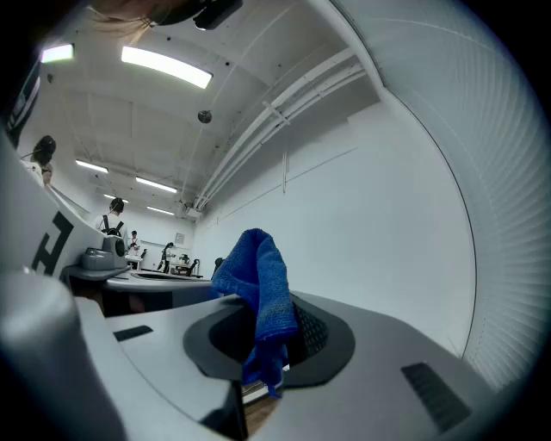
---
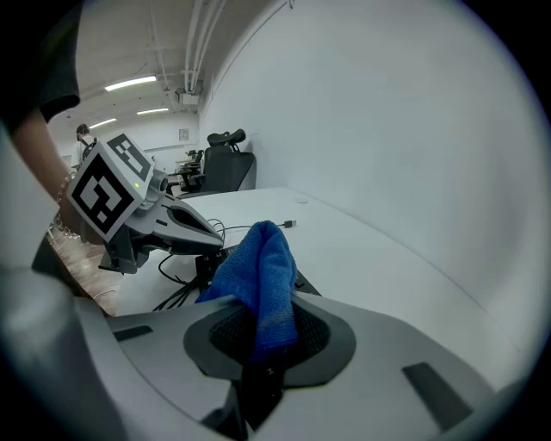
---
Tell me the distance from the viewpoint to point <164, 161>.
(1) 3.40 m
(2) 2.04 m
(1)
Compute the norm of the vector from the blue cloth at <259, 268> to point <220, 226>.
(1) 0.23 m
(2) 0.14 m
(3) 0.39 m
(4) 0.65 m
(1)
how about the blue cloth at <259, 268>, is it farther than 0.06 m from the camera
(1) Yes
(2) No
(1)
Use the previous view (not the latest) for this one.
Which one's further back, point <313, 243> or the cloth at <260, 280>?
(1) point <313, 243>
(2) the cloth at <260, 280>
(1)
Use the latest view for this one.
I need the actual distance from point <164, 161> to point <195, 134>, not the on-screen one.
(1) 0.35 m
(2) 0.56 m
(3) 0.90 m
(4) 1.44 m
(4)
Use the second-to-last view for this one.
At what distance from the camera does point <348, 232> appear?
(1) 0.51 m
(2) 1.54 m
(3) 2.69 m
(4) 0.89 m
(4)
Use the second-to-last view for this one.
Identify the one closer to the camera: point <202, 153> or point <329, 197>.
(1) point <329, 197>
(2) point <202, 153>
(1)
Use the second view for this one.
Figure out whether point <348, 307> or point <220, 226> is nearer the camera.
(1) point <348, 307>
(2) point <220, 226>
(1)
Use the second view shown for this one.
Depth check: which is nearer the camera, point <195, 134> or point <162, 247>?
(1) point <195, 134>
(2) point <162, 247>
(2)
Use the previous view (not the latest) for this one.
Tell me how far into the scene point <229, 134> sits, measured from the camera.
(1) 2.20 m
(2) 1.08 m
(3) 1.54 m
(1)
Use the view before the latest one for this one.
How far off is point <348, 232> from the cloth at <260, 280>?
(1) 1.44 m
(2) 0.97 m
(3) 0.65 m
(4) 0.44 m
(2)
